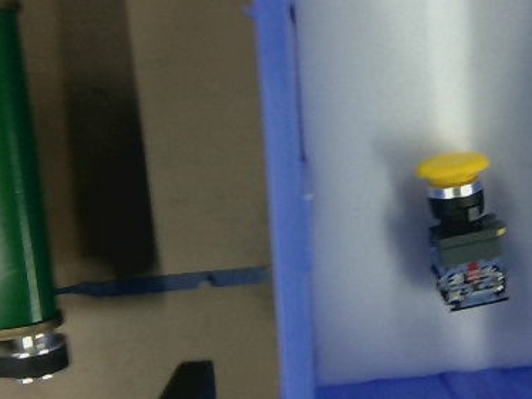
The yellow-capped button is positioned to the gripper's right.
For the fingertips to be even with the yellow-capped button, the arm must advance 180 mm.
